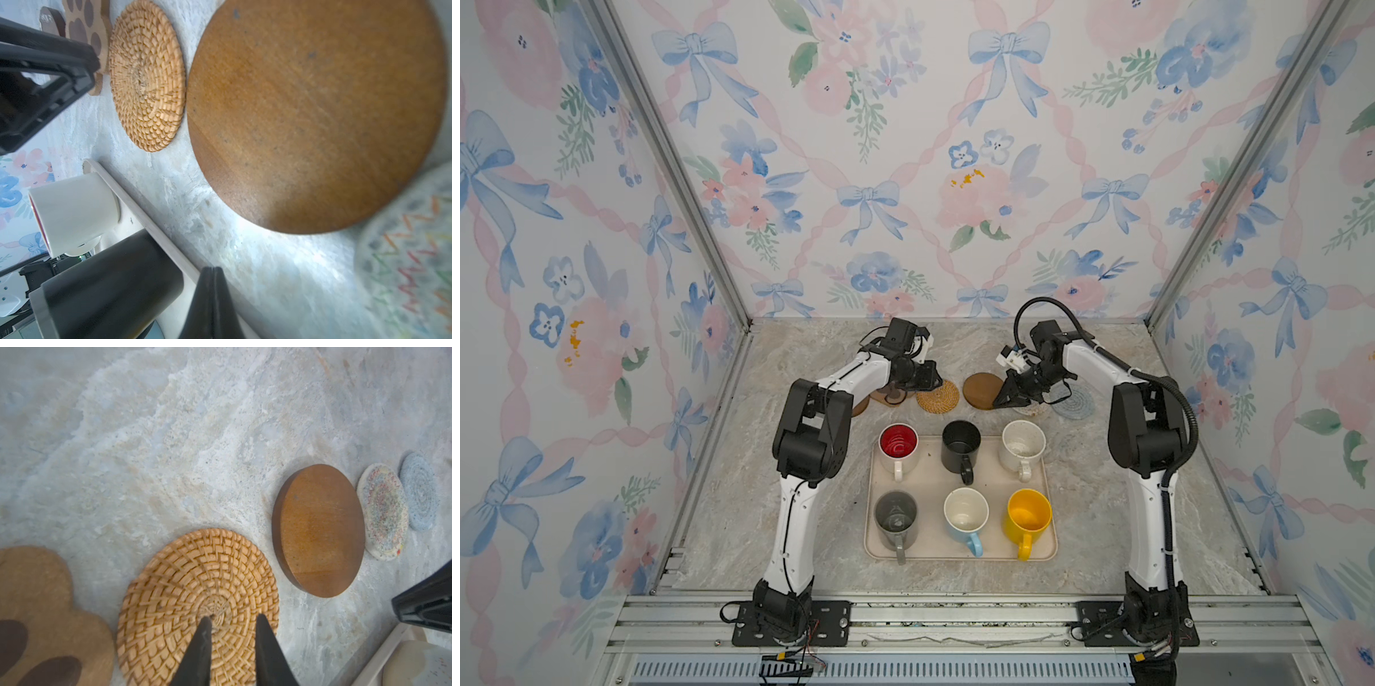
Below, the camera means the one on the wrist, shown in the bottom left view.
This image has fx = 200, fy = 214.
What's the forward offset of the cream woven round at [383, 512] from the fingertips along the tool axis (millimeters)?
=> 140mm.
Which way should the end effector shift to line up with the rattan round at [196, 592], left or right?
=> Left.
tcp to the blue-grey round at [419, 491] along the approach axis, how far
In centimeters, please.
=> 19.4cm.
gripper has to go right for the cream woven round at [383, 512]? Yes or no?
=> Yes.
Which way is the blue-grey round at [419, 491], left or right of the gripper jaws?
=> Right.
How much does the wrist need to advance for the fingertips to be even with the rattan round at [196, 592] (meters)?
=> 0.028m.
